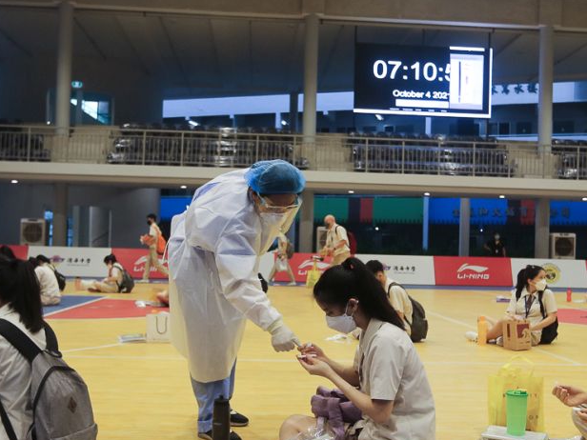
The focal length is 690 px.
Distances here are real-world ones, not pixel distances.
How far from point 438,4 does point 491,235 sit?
1373cm

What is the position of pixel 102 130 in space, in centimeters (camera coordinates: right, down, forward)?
(-646, -303, 2357)

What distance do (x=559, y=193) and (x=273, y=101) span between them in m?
16.9

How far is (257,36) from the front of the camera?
2552 cm

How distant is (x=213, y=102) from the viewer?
121 feet

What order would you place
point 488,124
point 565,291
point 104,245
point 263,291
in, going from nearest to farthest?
point 263,291
point 565,291
point 104,245
point 488,124

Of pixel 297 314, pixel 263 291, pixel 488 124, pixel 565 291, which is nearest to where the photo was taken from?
pixel 263 291

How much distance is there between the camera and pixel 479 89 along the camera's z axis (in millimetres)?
23758

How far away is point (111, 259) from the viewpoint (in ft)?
50.6

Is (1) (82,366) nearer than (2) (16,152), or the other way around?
(1) (82,366)

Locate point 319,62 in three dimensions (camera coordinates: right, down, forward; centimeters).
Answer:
(109, -648, 2876)

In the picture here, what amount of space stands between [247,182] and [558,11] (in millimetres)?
22782

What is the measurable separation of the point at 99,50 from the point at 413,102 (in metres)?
13.0

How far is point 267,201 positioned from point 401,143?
825 inches

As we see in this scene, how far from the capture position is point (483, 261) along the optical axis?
21.3 metres

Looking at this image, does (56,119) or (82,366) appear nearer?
(82,366)

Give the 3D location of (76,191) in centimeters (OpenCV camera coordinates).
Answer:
(-867, -111, 2777)

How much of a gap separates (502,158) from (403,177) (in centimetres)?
409

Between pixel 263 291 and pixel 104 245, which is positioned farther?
pixel 104 245

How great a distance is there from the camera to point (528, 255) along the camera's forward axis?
33.6 m

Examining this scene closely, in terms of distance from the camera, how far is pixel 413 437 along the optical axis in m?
3.31

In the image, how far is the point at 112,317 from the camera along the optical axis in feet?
35.0

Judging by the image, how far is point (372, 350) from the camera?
129 inches
